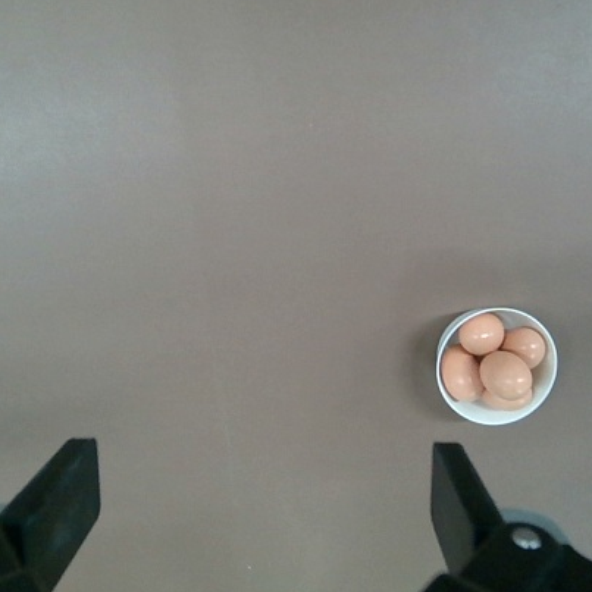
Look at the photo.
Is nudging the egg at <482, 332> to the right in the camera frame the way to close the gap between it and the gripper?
no

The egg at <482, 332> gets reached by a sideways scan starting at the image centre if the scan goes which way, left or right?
right

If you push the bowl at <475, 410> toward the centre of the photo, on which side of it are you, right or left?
right

